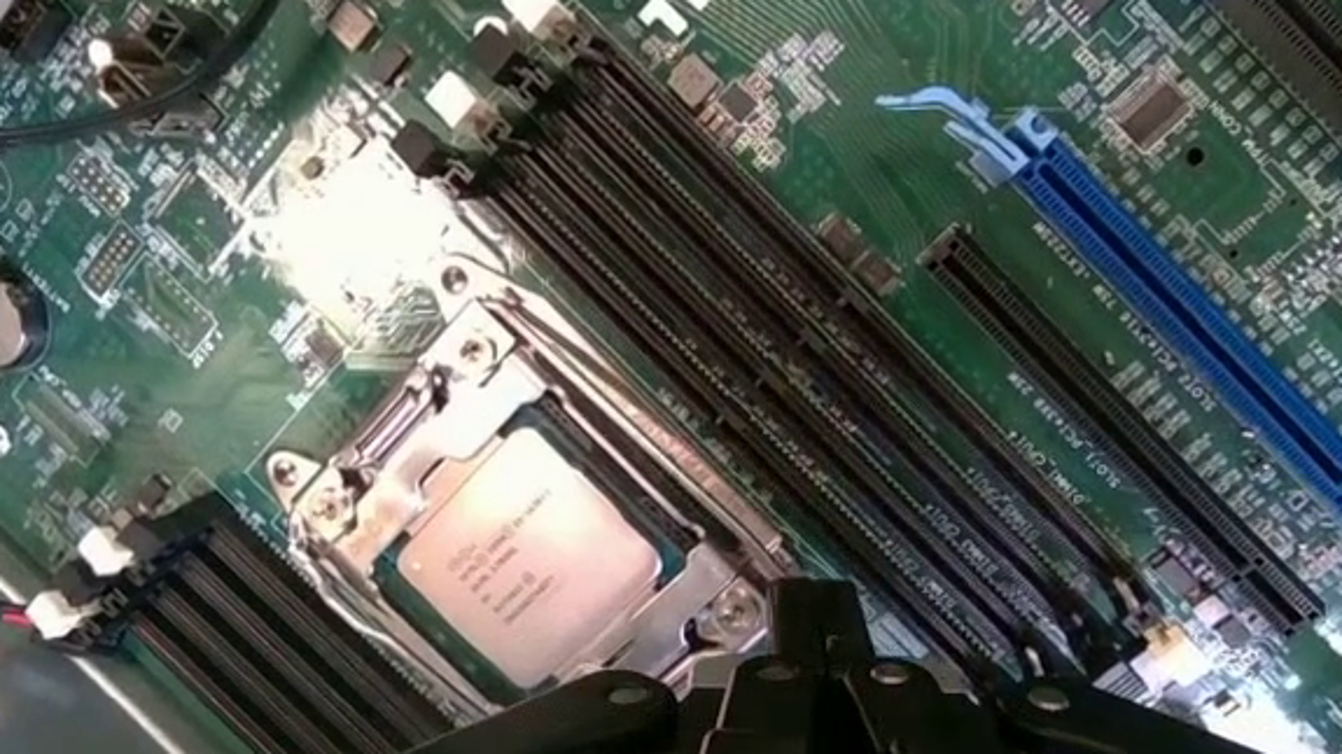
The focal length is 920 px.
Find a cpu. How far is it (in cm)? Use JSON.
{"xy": [526, 554], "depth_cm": 17.4}
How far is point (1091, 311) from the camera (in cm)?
15.7
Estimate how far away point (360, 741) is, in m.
0.195
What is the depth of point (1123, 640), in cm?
15.6
